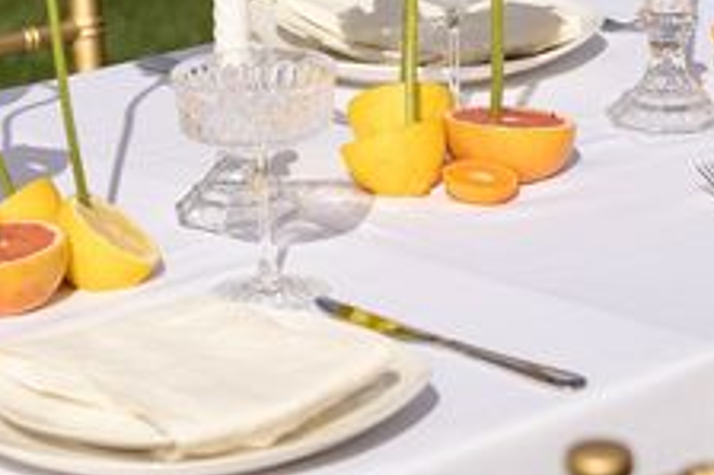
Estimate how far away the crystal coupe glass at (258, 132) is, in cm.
239.1
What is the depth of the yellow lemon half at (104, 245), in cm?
245.3
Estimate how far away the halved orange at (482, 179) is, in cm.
262.7
